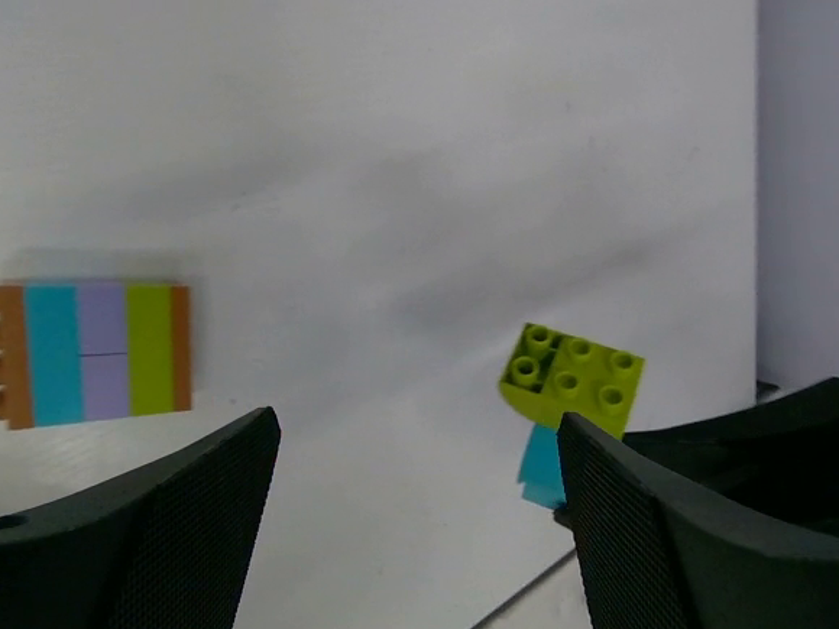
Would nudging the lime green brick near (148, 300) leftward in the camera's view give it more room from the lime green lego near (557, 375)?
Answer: yes
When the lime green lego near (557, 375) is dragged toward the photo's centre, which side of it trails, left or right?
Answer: right
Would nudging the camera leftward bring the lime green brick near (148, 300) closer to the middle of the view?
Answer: yes
